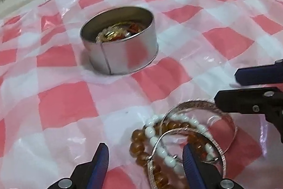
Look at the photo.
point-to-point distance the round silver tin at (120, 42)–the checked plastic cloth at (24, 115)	12.7 cm
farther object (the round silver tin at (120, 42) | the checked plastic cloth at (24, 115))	The round silver tin
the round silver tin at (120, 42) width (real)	8.8 cm
